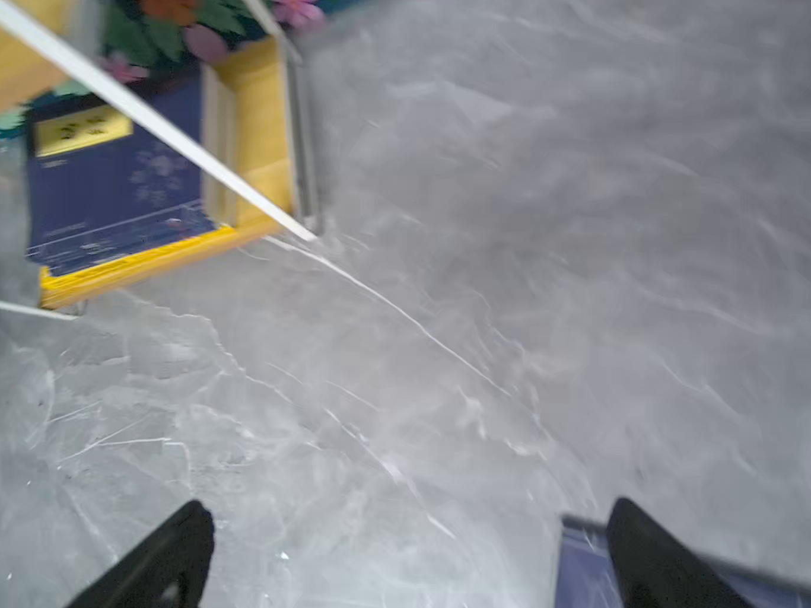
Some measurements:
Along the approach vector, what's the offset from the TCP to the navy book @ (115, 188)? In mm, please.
288 mm.
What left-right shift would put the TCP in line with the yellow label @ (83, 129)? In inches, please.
Left by 11.2 in.
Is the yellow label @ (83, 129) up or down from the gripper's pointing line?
Up.
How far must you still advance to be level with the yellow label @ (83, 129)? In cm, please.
32.6 cm.
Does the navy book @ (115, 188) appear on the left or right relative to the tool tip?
Left.
